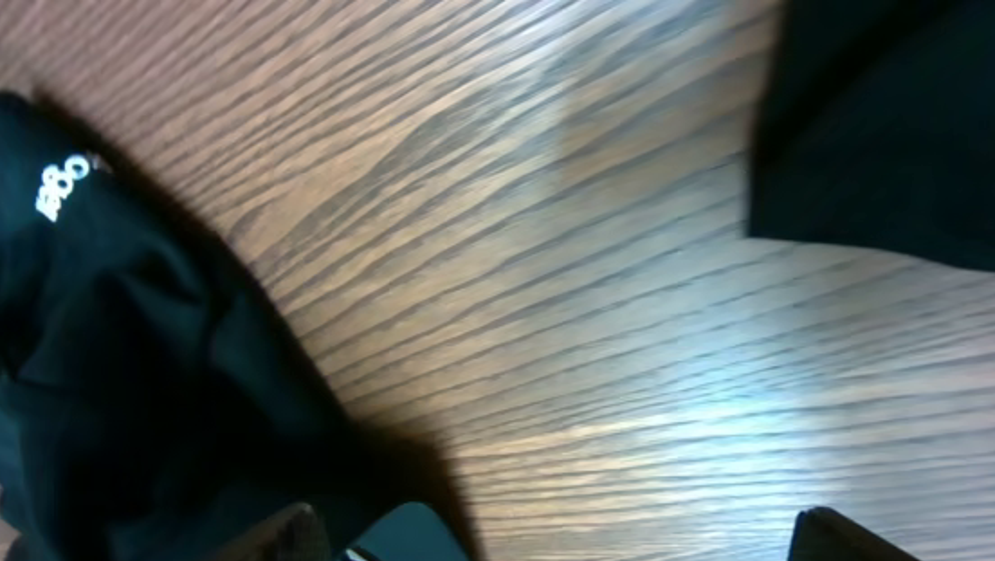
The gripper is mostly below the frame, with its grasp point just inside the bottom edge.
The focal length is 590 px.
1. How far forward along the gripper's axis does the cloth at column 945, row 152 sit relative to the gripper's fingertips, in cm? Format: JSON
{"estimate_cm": 6.5}
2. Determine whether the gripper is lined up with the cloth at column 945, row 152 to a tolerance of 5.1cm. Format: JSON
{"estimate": false}
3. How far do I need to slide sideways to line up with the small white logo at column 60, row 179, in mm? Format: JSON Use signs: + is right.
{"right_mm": -167}
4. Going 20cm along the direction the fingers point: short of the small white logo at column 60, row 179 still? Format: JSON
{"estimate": false}
